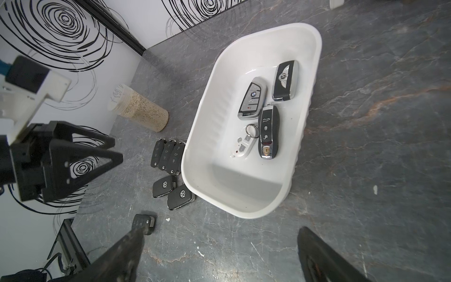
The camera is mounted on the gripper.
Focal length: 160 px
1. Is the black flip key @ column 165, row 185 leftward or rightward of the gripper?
left
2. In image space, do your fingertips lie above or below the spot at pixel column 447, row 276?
above
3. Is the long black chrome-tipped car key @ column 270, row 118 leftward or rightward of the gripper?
right
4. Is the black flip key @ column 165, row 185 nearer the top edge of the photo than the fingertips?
yes
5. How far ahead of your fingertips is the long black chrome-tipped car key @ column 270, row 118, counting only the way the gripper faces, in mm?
163 millimeters
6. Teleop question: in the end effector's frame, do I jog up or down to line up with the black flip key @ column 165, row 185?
down
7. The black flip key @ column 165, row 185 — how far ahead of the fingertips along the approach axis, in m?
0.189 meters
